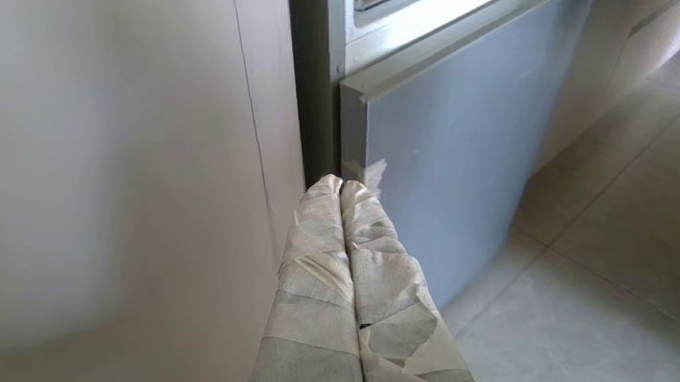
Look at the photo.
What is the depth value of the surface at column 225, row 188?
[1] 55.2 centimeters [2] 89.8 centimeters [3] 145.9 centimeters [4] 34.0 centimeters
-> [1]
How far from the camera would you say the surface at column 217, row 342 is?
[1] 240.0 centimeters [2] 129.3 centimeters [3] 445.5 centimeters [4] 69.7 centimeters
-> [4]
depth of the surface at column 640, row 72
[1] 605.2 centimeters [2] 330.8 centimeters [3] 1107.1 centimeters [4] 180.8 centimeters
-> [4]
From where this photo was taken, how far away is the surface at column 420, row 97?
[1] 91.0 centimeters [2] 135.3 centimeters [3] 201.2 centimeters [4] 61.2 centimeters
-> [4]
Can you tell how far the surface at column 617, row 289 is from the camera?
[1] 127.7 centimeters [2] 200.6 centimeters [3] 494.8 centimeters [4] 315.0 centimeters
-> [1]
Estimate the distance that separates the surface at column 636, row 81 and the surface at column 420, row 97.
[1] 159.4 centimeters [2] 86.8 centimeters
-> [1]
Who's farther from the camera here, the surface at column 636, row 81 or the surface at column 507, row 124?
[1] the surface at column 636, row 81 [2] the surface at column 507, row 124
-> [1]
